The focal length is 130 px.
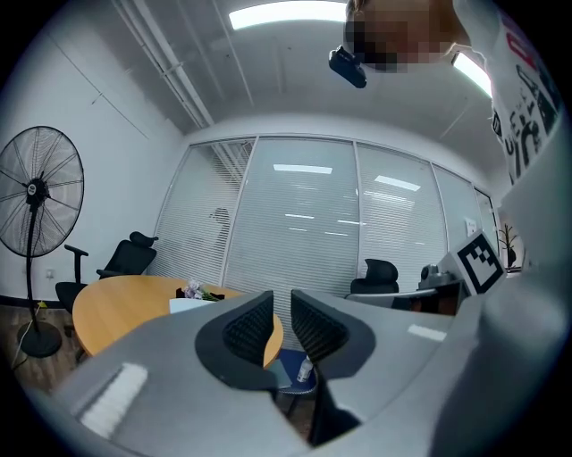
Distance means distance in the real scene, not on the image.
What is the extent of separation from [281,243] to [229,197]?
689 millimetres

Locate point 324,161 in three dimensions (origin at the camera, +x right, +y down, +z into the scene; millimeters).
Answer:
(420, -656, 1239)

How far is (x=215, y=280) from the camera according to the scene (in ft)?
3.49

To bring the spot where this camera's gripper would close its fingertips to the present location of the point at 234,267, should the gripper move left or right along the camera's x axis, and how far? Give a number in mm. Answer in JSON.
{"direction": "left", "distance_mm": 421}

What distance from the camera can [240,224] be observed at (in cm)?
117.6

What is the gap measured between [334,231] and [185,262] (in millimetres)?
1431

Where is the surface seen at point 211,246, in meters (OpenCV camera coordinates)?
(-0.660, 0.190, 1.151)

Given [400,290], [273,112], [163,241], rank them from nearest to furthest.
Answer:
[400,290] < [163,241] < [273,112]

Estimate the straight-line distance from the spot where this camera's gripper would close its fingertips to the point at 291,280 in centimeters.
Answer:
97.3

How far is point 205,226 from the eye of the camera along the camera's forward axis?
3.984 ft

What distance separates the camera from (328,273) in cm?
98.5

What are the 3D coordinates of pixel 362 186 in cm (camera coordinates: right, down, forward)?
(74.2, -36.9, 112.5)

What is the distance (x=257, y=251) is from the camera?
1100 millimetres

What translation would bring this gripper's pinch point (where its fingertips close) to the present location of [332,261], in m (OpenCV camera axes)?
(0.379, 0.221, 0.896)

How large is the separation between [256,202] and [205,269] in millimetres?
785

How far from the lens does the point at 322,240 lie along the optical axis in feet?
3.47

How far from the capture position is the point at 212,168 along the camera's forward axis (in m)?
1.40

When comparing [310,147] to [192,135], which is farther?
[192,135]

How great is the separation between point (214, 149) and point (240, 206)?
975mm

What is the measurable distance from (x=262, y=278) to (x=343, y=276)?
2.118ft

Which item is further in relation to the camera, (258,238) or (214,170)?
(214,170)

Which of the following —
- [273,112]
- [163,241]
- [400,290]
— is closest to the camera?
[400,290]

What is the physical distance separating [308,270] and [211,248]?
88.1 centimetres

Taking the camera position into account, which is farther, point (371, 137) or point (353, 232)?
point (371, 137)

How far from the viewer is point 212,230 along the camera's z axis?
1.19 m

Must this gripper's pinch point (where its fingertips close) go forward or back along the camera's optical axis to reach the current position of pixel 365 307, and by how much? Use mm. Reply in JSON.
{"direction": "back", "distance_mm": 44}

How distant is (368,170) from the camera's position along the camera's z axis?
45.62 inches
